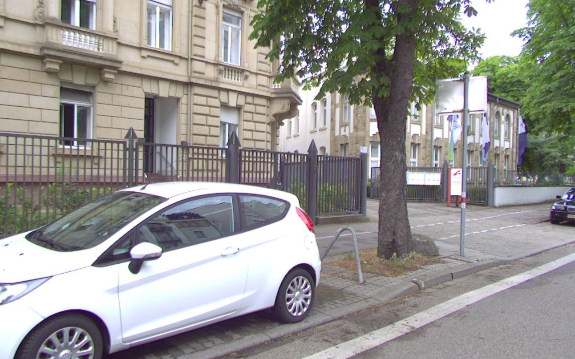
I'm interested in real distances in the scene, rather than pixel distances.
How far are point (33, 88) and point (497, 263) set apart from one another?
12.6 meters

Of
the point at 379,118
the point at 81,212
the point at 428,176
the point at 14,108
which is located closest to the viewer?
the point at 81,212

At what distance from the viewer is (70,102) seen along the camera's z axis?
1342cm

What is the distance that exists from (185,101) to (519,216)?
13.4 metres

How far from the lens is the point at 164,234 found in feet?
16.7

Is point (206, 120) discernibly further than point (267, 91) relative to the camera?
No

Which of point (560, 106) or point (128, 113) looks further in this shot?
point (560, 106)

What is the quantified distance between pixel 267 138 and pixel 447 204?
9.09m

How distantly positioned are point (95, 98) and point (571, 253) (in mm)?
13383

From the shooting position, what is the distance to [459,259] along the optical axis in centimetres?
848

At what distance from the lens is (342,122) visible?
30.8 meters

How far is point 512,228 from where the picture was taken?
46.8 ft

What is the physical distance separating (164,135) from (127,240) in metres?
12.9

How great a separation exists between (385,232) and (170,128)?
11367 millimetres

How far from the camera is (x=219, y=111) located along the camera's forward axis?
17219 millimetres

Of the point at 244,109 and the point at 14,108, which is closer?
the point at 14,108

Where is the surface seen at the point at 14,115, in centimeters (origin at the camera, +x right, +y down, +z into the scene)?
(-790, -177, 1198)

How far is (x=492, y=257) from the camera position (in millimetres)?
8866

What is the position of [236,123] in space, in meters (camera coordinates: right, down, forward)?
(-2.15, -2.27, 18.27)

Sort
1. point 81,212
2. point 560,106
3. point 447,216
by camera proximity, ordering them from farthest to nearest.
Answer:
point 560,106, point 447,216, point 81,212

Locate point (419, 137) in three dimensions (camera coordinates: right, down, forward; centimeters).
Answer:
(826, -261, 2930)

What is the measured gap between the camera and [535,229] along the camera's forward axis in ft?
47.0

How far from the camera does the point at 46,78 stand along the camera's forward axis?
12.7m
